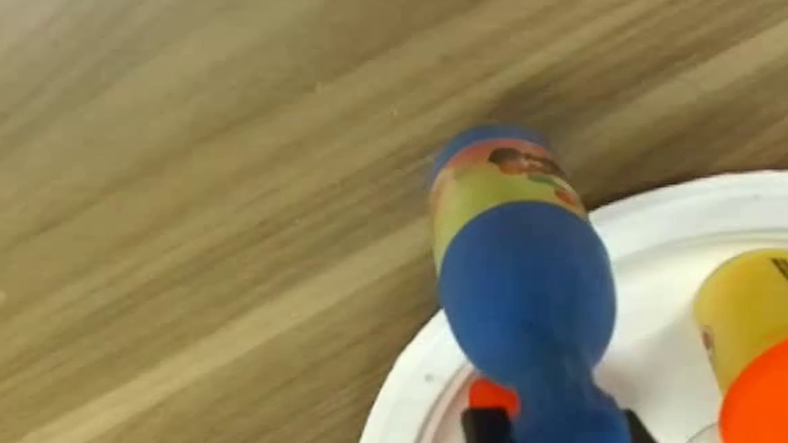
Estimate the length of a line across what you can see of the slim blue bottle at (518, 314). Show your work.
Actual size: about 3.1 cm
Opposite edges: (460, 345), (610, 266)
Size in pixels = sqrt((610 - 460)^2 + (345 - 266)^2) = 170 px
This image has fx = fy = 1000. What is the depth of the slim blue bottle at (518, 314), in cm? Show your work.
Depth = focal length * actual size / size in pixels = 1000 * 3.1 / 170 = 18.2 cm
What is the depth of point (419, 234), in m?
0.284
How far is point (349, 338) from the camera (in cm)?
30.3
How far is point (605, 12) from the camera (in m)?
0.251
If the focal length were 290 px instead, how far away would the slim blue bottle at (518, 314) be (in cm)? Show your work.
Depth = focal length * actual size / size in pixels = 290 * 3.1 / 170 = 5.3 cm
